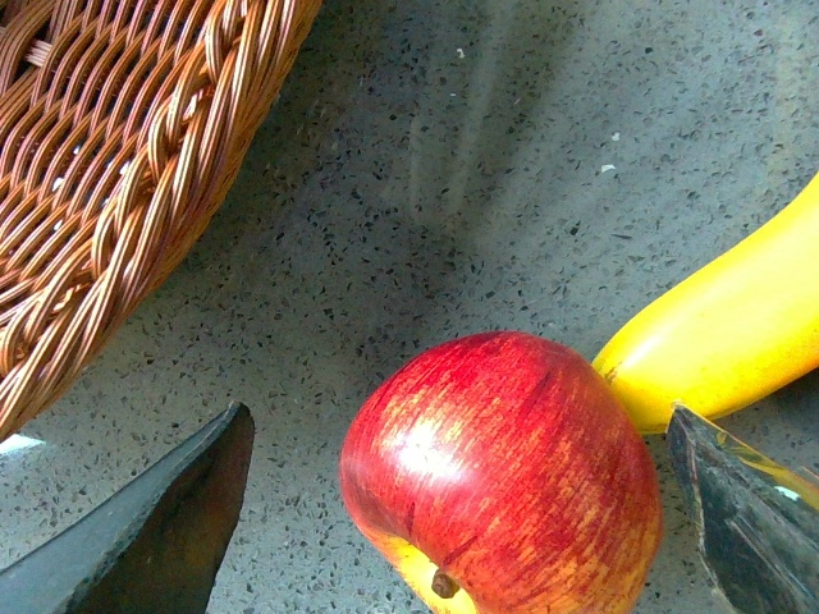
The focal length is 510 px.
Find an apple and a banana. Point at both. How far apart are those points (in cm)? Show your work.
Apple: pixel (499, 473), depth: about 9.4 cm
Banana: pixel (730, 335), depth: about 13.2 cm
Offset in the image plane: about 7.1 cm
Depth offset = 13.2 - 9.4 = 3.8 cm
Distance = sqrt(offset in the image plane^2 + depth offset^2) = sqrt(7.1^2 + 3.8^2) = 8.1 cm
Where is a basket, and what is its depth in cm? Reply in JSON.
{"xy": [135, 101], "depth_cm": 16.5}
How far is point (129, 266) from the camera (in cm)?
9.9
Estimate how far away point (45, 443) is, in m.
0.174
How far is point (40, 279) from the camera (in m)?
0.164
